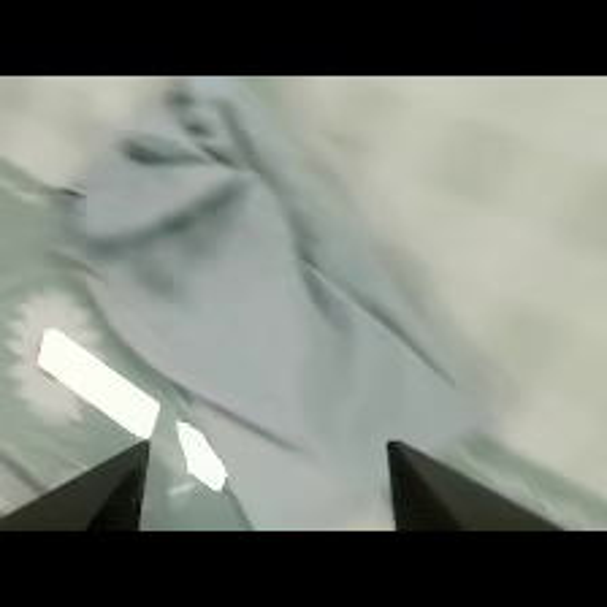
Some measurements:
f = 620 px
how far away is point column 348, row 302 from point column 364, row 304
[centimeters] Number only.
1.1
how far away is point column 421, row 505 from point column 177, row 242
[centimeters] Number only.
32.2
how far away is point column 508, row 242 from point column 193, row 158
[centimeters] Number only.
21.5
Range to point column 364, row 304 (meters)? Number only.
0.381
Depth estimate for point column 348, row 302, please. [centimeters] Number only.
38.6
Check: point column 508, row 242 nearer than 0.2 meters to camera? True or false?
False
